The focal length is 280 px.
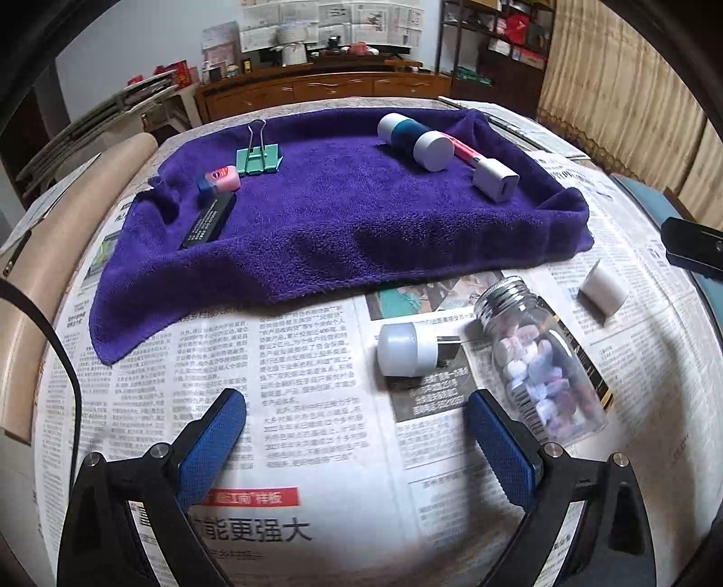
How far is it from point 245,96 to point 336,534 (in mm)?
2141

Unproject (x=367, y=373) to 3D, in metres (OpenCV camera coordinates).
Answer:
(0.005, 0.027, 0.123)

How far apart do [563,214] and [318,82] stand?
78.65 inches

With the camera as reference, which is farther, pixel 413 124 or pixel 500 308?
pixel 413 124

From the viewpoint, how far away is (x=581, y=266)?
0.541ft

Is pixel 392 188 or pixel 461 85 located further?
pixel 461 85

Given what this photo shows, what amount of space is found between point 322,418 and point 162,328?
10.8 cm

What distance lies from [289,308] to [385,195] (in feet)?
0.370

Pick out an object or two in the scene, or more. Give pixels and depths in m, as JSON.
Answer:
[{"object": "white cap", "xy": [404, 350], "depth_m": 0.108}, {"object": "purple towel", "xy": [343, 225], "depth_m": 0.123}, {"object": "pill jar", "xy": [540, 356], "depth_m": 0.101}]

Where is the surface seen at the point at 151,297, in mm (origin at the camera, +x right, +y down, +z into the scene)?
(-113, -9, 122)

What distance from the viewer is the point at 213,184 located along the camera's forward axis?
184 millimetres

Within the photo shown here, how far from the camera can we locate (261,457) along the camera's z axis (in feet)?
0.334

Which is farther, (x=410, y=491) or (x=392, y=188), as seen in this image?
(x=392, y=188)

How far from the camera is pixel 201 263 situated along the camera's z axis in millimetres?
118

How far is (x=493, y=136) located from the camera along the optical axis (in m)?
0.222

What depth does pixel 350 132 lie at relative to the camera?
255 mm

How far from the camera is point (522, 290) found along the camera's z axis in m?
0.113

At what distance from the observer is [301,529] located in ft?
0.279
